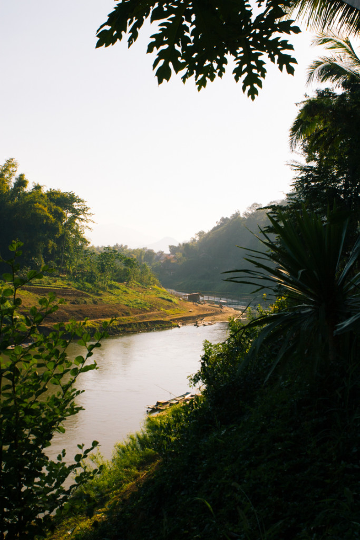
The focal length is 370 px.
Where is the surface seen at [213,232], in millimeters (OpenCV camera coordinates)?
(5701, -6380, 62844)

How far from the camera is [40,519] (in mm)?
1735

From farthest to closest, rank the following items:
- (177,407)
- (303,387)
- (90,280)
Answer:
(90,280), (177,407), (303,387)

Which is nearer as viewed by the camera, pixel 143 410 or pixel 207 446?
pixel 207 446

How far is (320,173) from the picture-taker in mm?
6707

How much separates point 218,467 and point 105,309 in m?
17.2

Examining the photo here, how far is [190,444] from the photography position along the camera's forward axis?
11.2 feet

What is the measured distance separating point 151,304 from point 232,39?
2167 centimetres

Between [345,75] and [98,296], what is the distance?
16.7m

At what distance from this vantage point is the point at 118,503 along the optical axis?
11.2 feet

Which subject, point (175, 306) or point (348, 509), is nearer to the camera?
point (348, 509)

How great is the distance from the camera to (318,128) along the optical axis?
25.3ft

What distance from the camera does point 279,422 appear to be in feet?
8.45

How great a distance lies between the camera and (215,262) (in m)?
54.9

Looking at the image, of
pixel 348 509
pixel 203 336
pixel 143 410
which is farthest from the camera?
pixel 203 336

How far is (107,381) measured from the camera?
10.1 m

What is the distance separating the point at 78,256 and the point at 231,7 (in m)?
24.5

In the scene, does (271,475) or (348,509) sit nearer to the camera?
(348,509)

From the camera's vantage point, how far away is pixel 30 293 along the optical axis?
59.4 ft

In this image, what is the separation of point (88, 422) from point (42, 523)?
19.5ft

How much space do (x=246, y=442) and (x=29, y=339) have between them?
12.2 meters

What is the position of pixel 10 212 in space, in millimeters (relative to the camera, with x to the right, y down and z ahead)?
(-10752, -3656, 23188)

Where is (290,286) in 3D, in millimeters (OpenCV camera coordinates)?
(908, 132, 3016)
